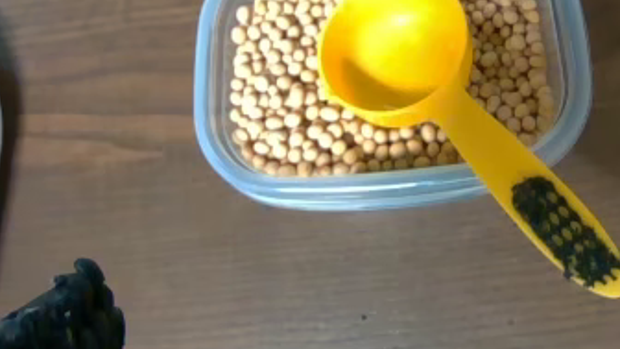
Query: Robot, is the yellow scoop near 395,43 under 90 mm from your finger tips?
[a] No
[b] Yes
Result: [a] No
